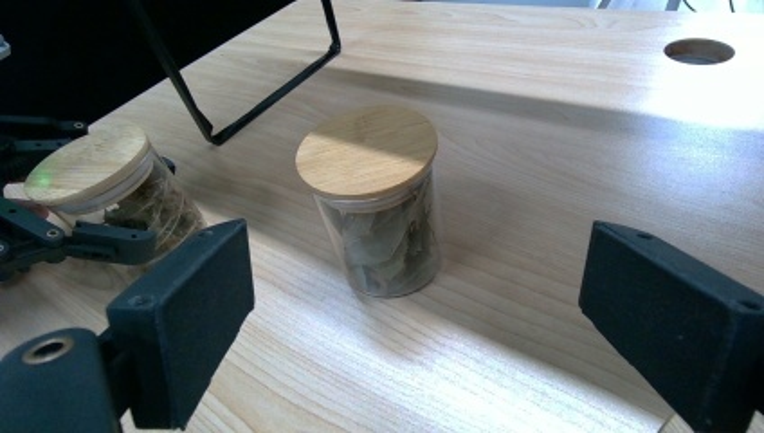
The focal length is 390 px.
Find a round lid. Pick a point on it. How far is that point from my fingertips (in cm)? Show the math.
Where the fingertips would meet: at (412, 238), depth ≈ 11.2 cm
Round lid: at (366, 152), depth ≈ 18.0 cm
Ahead = object depth - fingertip depth = 18.0 - 11.2 = 6.8 cm
Right of the fingertips ≈ -1.5 cm
Down from the fingertips ≈ -3.6 cm
Total distance = √(ahead² + right² + down²) = √(6.8² + (-1.5)² + (-3.6)²) = 7.8 cm
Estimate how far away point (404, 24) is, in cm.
49.0
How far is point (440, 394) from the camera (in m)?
0.183
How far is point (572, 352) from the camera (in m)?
0.186
